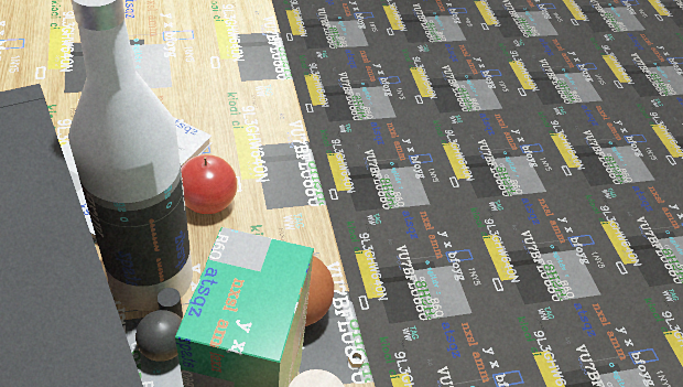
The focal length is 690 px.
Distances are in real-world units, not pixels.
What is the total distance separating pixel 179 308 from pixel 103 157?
17.7 cm

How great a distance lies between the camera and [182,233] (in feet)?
1.895

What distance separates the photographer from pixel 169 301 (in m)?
0.592

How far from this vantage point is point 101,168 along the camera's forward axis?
0.481 metres

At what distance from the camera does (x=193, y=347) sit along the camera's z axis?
0.424 m

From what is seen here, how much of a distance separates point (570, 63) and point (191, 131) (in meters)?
1.553

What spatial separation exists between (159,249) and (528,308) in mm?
1061

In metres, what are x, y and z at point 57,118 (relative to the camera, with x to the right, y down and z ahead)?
(-0.314, -0.083, 0.767)

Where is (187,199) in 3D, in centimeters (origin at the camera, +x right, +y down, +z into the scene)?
(-14.9, 0.5, 66.8)

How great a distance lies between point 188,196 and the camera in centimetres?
66.6

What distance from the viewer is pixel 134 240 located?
1.778 ft

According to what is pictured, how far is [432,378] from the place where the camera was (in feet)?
4.333

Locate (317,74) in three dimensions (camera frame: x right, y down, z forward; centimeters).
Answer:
(-6.4, -32.1, 188.7)

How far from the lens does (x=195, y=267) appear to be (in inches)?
25.80

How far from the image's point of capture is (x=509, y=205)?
5.380ft
